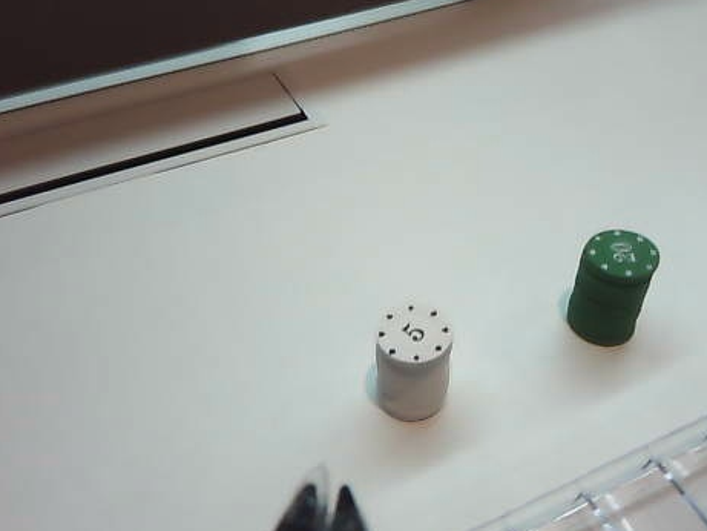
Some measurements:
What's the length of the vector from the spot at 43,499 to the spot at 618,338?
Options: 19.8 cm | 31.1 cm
31.1 cm
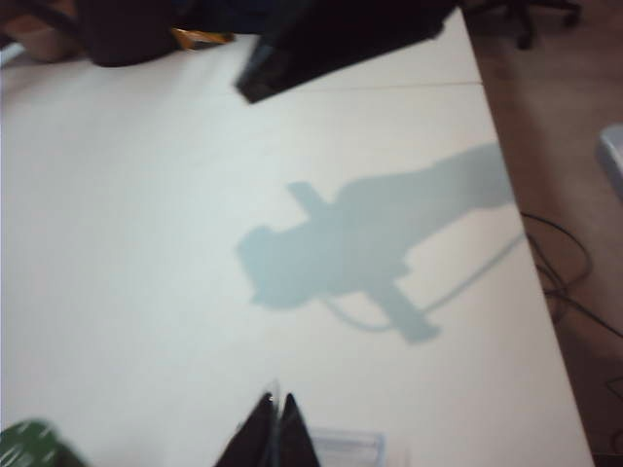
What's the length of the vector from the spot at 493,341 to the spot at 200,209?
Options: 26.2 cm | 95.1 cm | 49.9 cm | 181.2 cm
26.2 cm
